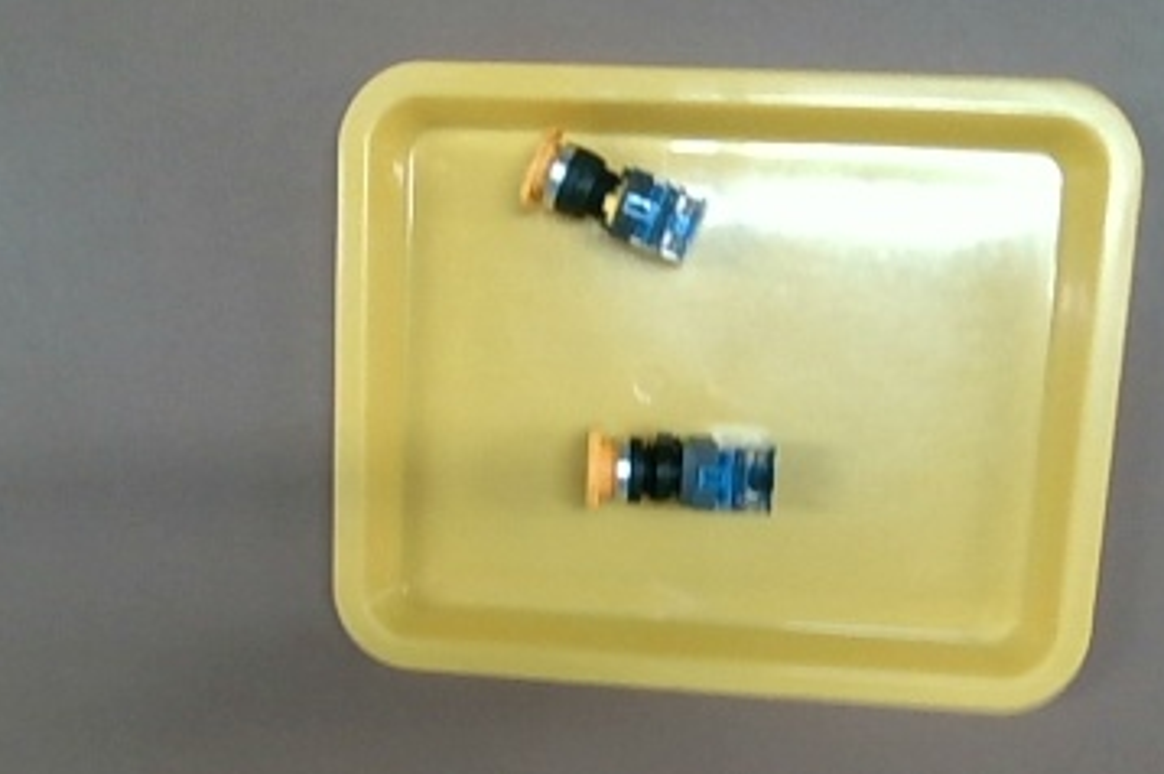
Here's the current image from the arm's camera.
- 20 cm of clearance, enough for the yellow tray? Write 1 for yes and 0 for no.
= 0
